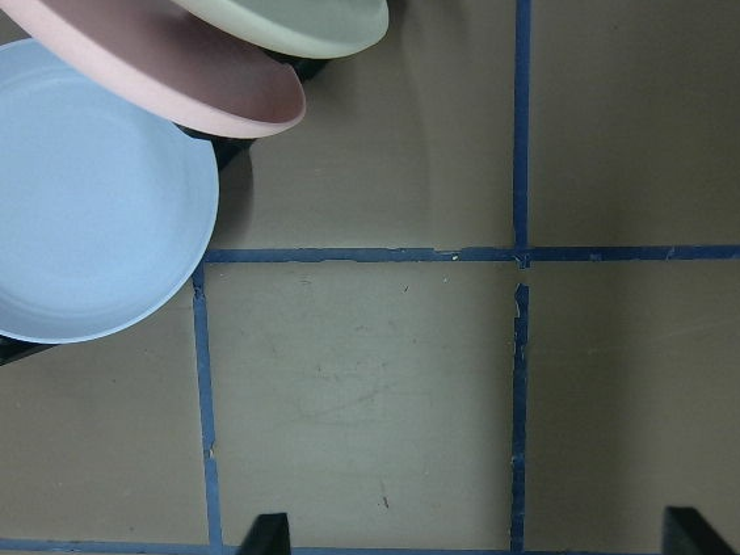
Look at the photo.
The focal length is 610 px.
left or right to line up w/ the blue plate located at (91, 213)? Pretty sure it's left.
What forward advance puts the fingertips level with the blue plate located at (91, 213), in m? The blue plate located at (91, 213): 0.277 metres.
